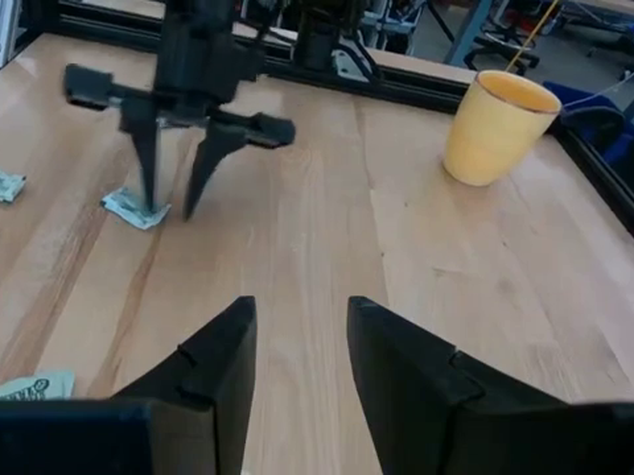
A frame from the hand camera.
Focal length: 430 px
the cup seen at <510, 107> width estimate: 8.2 centimetres
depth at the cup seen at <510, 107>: 40.4 centimetres
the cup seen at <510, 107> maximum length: 12.1 centimetres
